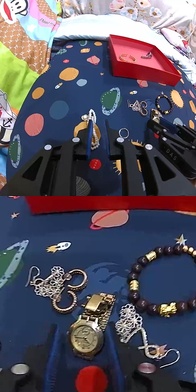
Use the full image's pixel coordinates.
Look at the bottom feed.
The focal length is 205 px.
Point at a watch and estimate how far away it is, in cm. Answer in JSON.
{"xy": [86, 338], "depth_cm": 11.7}
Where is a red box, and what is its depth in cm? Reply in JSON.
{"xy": [142, 197], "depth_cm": 17.0}
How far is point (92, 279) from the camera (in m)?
0.152
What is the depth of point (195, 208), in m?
0.163
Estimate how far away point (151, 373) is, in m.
0.072
